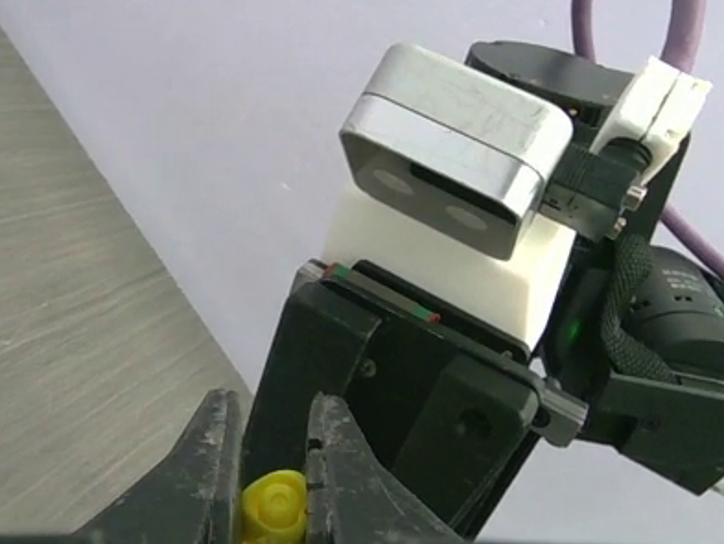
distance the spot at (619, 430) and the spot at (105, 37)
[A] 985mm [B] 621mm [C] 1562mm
B
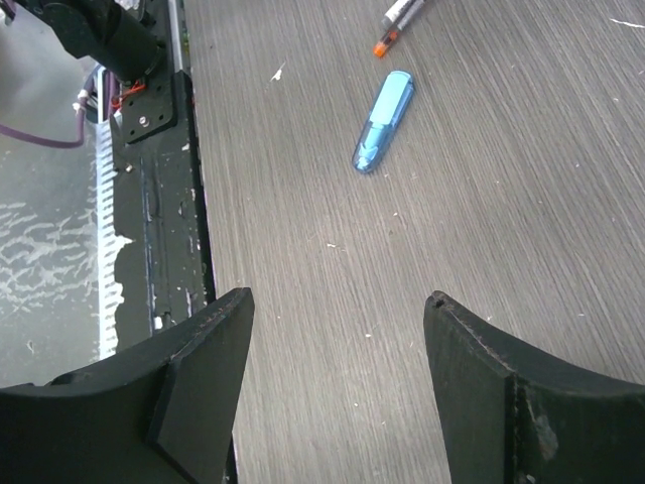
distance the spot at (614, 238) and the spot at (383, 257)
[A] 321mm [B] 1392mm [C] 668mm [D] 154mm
D
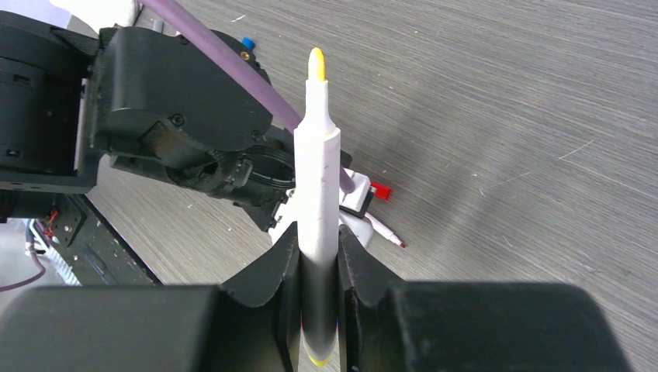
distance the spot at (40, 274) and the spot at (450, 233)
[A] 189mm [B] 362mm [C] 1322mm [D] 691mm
D
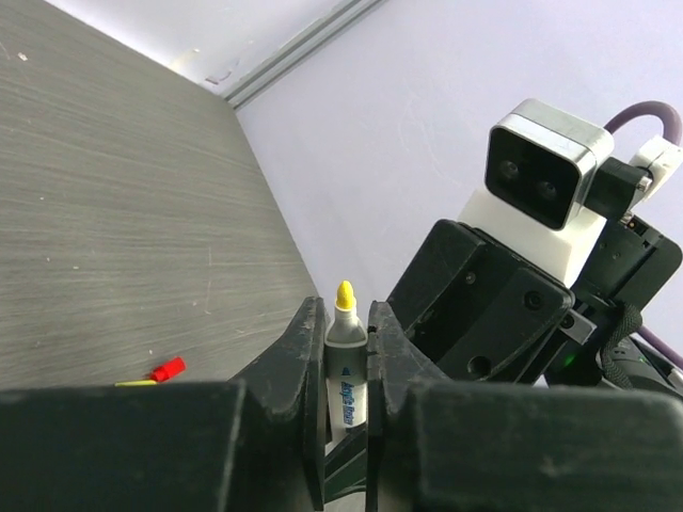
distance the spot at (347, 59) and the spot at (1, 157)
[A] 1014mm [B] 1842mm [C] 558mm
C
